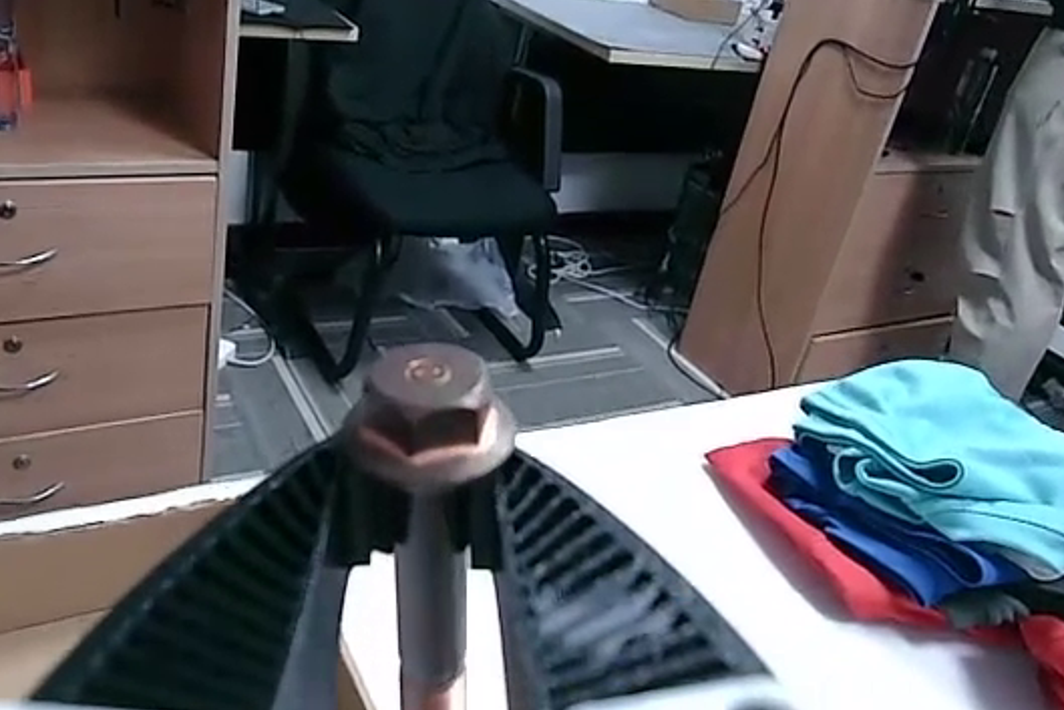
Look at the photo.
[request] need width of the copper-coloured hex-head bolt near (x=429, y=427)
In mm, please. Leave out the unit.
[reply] 21
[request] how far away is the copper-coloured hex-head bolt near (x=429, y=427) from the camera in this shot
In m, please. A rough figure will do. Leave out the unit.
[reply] 0.12
